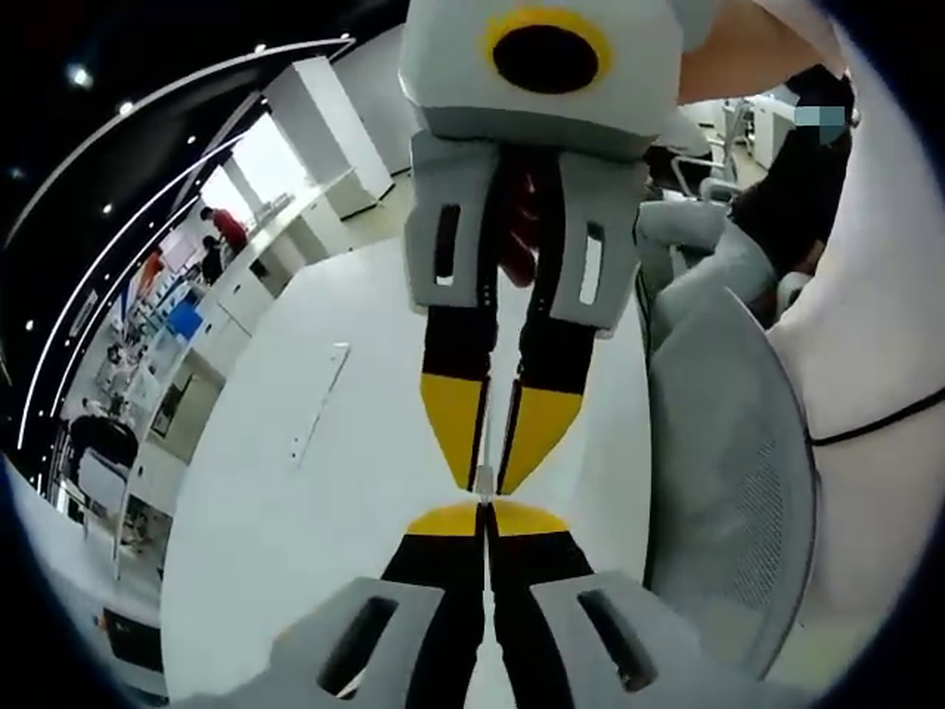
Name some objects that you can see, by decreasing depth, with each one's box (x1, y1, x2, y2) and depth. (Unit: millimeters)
1. white cabinet: [326, 170, 377, 219], 3607 mm
2. white cabinet: [303, 198, 351, 256], 2644 mm
3. white cabinet: [219, 270, 275, 334], 1927 mm
4. white cabinet: [192, 306, 251, 380], 1716 mm

